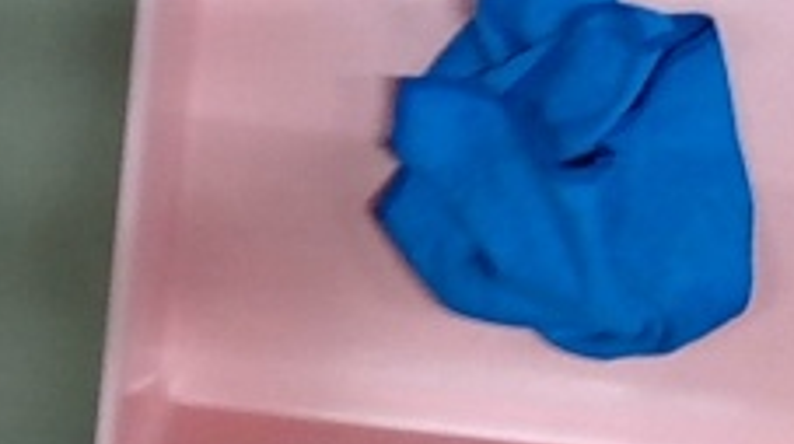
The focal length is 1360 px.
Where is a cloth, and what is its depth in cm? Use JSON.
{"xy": [571, 201], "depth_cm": 47.2}
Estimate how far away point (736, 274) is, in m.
0.498
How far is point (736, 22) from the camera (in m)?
0.513
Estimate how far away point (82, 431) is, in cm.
54.7
